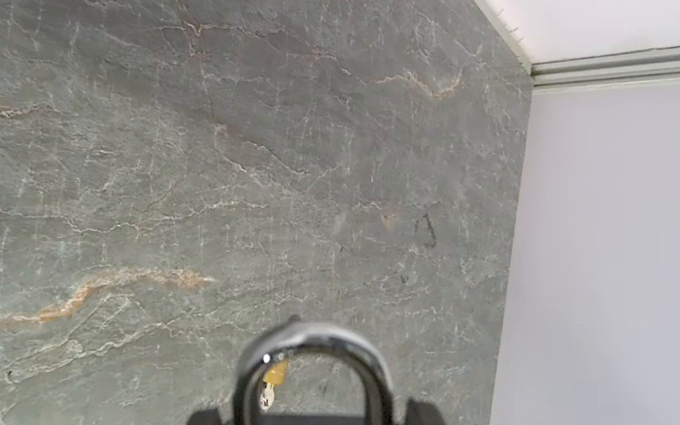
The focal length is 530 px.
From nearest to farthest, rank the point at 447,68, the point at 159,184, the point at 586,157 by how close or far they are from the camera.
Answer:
1. the point at 159,184
2. the point at 447,68
3. the point at 586,157

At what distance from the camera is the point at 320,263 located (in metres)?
0.483

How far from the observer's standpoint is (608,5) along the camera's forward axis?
2.329ft

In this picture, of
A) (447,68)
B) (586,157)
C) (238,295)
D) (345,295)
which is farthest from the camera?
(586,157)

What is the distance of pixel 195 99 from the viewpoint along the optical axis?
1.209ft

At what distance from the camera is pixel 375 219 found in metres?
0.542

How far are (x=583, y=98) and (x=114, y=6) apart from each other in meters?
0.727

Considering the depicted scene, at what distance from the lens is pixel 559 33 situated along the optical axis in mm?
791

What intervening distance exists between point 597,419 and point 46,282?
26.29 inches

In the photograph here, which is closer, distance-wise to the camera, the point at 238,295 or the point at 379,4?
the point at 238,295

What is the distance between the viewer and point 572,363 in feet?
2.461

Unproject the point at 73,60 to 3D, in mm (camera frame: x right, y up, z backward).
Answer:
(-159, 85, -300)

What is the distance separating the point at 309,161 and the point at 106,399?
22.8 centimetres

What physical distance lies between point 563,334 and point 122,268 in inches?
24.26

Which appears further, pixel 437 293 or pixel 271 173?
pixel 437 293

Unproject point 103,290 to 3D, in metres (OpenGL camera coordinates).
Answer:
(-0.146, -0.044, -0.329)

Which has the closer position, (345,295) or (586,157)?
(345,295)

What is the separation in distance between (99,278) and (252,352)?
10.74 inches

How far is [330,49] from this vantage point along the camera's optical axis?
1.559 ft

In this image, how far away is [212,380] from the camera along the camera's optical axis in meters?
0.399

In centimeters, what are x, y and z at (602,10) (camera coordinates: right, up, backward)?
(35.0, 25.7, -72.2)

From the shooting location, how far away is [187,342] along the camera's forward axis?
0.379 meters

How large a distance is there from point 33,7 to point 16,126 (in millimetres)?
64
